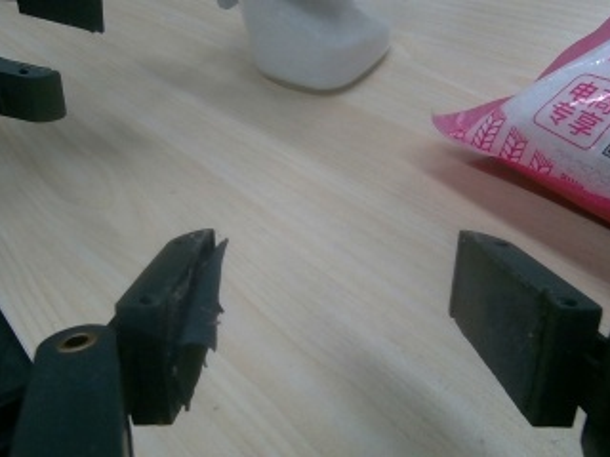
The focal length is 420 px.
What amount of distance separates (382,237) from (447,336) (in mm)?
48

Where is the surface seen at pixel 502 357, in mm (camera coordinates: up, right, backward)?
(-23, 36, -75)

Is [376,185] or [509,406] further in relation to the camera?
[376,185]

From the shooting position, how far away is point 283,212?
0.618 ft

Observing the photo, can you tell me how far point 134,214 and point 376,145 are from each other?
12.4 centimetres

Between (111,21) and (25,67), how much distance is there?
0.220 metres

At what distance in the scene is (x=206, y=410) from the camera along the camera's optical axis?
0.457 ft

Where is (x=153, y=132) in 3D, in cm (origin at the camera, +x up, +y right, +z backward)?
(5.6, -8.8, -23.9)

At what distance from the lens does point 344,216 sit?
0.182 m

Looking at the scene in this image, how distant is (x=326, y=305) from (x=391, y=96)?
0.428ft

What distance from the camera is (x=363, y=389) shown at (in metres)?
0.136

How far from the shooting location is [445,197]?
0.591 feet

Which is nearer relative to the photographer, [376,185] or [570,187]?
[570,187]

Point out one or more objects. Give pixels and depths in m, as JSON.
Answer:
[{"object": "bag", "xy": [609, 134], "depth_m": 0.138}]

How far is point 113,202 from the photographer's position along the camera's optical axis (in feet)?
0.682

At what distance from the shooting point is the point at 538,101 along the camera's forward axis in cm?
15.8

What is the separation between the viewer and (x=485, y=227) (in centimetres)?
16.8

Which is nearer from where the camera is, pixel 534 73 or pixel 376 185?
pixel 376 185
